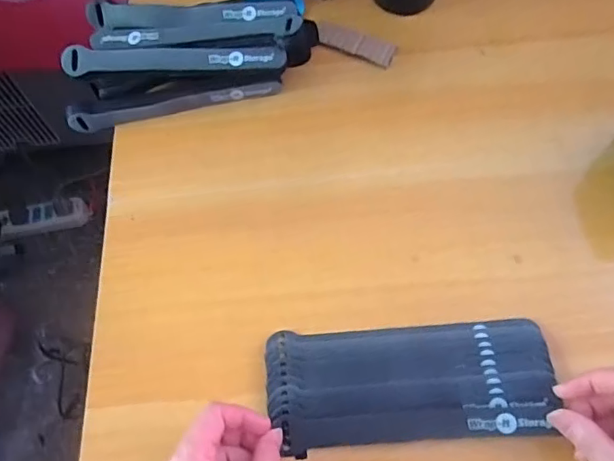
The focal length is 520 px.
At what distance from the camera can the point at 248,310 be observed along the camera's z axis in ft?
1.353

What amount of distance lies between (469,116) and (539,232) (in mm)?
130

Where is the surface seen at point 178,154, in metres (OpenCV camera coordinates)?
(-0.122, -0.072, 0.491)

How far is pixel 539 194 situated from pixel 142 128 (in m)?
0.372

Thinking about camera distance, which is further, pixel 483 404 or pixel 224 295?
pixel 224 295

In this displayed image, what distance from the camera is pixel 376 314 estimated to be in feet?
1.291

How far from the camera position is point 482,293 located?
39.9 cm

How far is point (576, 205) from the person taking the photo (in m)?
0.451

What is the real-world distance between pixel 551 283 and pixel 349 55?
293 mm

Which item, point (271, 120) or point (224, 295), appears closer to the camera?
point (224, 295)

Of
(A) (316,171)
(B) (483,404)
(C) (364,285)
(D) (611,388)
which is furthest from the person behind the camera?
(A) (316,171)

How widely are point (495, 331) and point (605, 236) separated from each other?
0.525 ft

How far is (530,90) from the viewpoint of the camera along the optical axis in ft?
1.670

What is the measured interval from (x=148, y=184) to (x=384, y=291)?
0.771 feet

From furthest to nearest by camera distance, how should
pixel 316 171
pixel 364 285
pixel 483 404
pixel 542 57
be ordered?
pixel 542 57 > pixel 316 171 > pixel 364 285 > pixel 483 404

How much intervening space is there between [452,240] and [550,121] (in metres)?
0.168

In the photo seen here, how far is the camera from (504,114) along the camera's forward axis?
1.594 ft

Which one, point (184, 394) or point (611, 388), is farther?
point (184, 394)

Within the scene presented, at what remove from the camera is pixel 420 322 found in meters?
0.390

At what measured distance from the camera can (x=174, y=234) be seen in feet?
1.456

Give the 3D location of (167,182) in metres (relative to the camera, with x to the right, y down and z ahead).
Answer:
(-0.128, -0.044, 0.473)

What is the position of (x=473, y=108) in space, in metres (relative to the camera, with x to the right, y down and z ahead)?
(0.158, -0.116, 0.490)

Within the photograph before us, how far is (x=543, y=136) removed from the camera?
47.2cm
